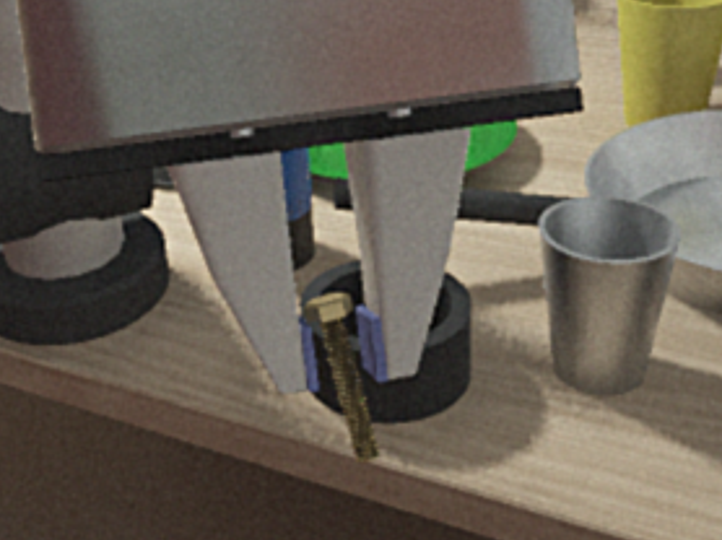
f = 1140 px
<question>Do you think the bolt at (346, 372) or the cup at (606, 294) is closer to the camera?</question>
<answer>The bolt.</answer>
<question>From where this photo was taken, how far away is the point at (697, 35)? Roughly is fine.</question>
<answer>0.88 m.</answer>
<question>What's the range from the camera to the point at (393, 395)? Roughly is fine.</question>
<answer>0.64 m.</answer>
